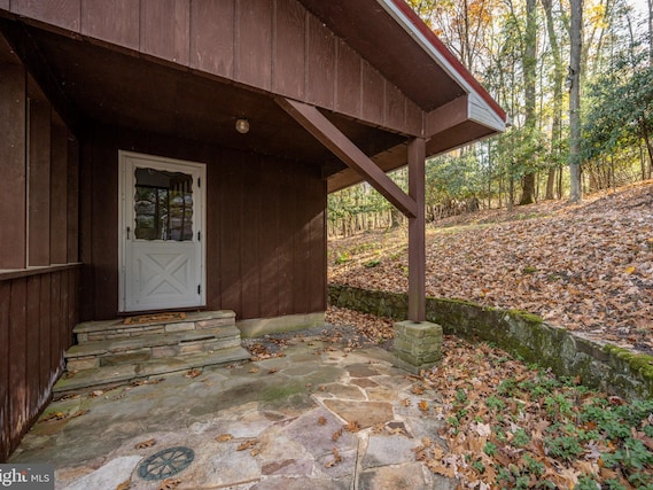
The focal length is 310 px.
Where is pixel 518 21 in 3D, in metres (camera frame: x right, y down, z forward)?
(5.28, -6.15, 8.33)

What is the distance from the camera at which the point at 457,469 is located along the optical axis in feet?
5.97

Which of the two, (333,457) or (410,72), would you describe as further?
(410,72)

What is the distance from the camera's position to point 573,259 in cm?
396

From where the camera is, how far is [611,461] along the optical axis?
1.61 metres

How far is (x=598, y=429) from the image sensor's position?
6.10ft

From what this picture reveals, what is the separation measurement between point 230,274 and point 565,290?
4371 millimetres

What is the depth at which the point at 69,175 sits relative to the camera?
364cm

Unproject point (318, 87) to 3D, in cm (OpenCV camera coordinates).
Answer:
(-7, -145, 290)

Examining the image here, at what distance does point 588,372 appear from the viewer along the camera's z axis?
2.36m

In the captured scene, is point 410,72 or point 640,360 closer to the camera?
point 640,360

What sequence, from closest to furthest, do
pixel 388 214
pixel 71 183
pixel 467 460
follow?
pixel 467 460
pixel 71 183
pixel 388 214

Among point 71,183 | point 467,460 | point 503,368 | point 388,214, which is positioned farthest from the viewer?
point 388,214

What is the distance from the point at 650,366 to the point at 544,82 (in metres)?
12.4

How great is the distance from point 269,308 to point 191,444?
2.92 meters

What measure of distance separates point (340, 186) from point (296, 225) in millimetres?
1689

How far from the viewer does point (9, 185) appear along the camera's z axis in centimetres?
223

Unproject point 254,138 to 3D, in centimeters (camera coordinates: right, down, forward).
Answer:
(-99, -148, 439)

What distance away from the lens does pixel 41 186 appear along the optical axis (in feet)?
8.97

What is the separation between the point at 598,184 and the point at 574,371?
11249 millimetres

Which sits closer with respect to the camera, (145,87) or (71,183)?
(145,87)

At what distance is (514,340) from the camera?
127 inches

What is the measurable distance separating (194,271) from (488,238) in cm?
553
